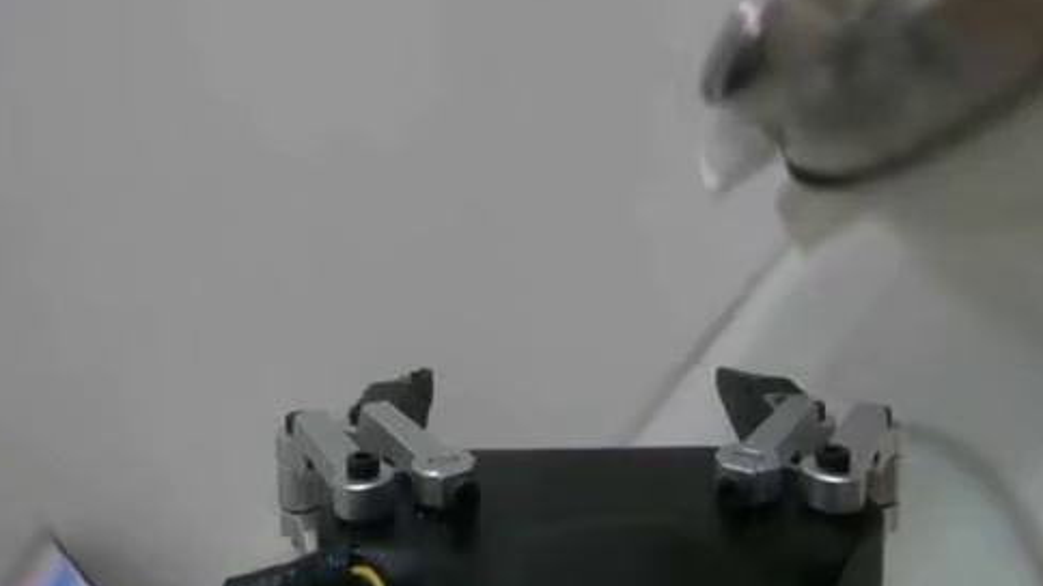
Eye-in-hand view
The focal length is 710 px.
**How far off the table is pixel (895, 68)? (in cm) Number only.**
18.8

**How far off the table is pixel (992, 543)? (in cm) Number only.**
0.0

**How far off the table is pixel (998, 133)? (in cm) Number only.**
14.1

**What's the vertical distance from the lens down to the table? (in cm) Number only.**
29.5

